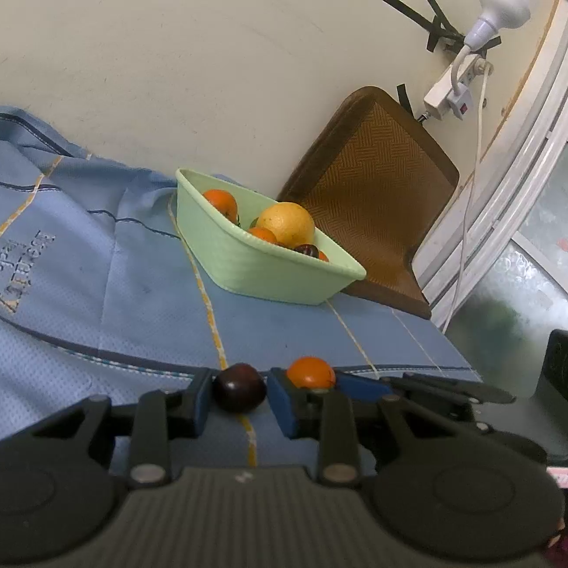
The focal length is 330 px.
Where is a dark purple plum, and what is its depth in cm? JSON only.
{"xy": [239, 388], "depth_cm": 14.4}
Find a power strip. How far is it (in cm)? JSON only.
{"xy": [450, 94], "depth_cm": 34.2}
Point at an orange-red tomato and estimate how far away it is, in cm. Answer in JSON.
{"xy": [311, 372], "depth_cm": 18.3}
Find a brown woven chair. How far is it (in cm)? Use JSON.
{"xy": [375, 188], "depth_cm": 46.6}
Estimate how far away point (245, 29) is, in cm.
27.6
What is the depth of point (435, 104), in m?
0.369
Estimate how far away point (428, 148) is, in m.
0.440
